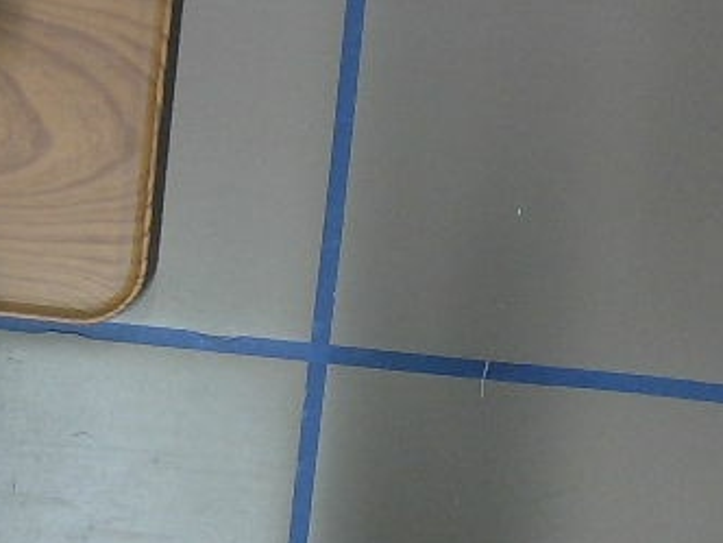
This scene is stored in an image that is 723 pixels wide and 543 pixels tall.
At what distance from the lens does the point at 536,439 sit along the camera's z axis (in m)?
0.532

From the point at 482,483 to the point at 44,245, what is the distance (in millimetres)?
261

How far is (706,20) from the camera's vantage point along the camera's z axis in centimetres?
54.3

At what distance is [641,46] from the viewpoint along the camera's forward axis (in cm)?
54.1

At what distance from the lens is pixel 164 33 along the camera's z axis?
52.4cm

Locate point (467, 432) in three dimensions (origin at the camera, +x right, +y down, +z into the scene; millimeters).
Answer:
(55, 85, 530)

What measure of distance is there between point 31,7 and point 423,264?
0.795 feet

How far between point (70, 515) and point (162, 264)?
14.1 cm

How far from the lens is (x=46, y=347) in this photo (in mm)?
517

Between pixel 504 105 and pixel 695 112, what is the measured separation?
0.326 feet

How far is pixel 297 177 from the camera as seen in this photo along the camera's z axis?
0.528 m

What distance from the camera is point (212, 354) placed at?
1.714 ft

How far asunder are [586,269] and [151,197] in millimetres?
230

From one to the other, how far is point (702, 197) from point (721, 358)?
85mm

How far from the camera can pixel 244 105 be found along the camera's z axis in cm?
52.7

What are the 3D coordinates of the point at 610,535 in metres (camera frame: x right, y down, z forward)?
(0.131, 0.139, 0.533)

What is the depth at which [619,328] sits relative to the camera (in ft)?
1.759

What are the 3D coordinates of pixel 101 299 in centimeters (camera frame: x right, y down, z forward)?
(-13.5, 1.5, 51.7)
